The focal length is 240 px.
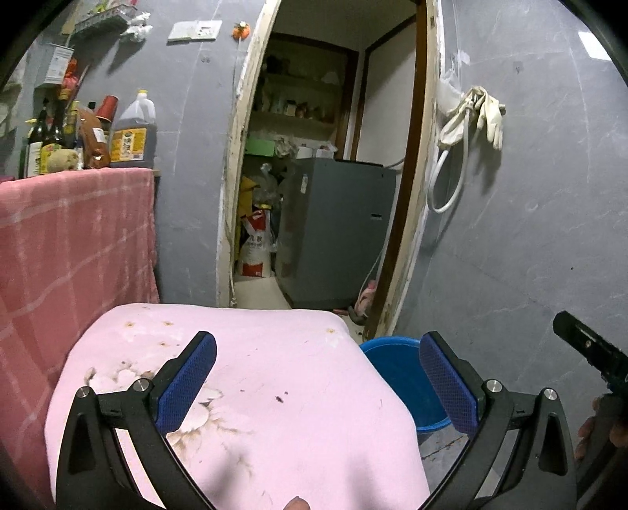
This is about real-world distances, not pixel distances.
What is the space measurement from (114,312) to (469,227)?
106.2cm

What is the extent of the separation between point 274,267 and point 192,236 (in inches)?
42.14

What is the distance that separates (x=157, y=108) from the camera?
1.626ft

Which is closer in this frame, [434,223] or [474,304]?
[474,304]

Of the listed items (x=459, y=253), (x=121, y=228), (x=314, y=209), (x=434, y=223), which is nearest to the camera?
(x=121, y=228)

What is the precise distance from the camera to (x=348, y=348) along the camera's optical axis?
1.169ft

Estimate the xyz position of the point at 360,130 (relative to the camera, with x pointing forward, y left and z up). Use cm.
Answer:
(169.5, -36.5, 106.7)

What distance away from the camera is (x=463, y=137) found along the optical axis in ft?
2.143

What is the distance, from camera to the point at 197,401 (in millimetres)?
211

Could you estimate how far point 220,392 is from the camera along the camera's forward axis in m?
0.235

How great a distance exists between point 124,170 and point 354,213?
1.051m

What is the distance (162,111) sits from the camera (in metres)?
0.505

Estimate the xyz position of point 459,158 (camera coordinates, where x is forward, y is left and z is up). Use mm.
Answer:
(746, -556, 410)

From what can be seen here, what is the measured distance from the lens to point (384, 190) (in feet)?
4.050

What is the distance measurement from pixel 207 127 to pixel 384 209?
3.263 feet

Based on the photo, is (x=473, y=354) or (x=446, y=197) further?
(x=446, y=197)

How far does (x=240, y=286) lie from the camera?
1549mm

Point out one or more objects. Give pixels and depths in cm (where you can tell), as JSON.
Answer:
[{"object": "red checked cloth table", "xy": [75, 243]}, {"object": "big oil jug", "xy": [136, 132], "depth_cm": 44.4}]
